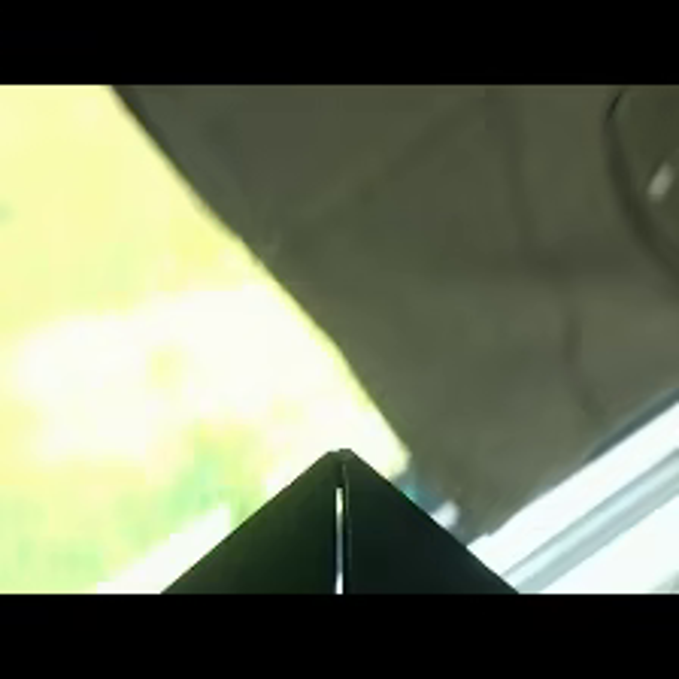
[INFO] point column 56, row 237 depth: 36 centimetres
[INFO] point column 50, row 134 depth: 35 centimetres
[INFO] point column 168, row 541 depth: 40 centimetres
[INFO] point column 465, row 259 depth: 40 centimetres
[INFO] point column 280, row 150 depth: 37 centimetres
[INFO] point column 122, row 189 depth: 36 centimetres
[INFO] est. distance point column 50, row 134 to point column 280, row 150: 11 centimetres
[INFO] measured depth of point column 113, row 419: 38 centimetres
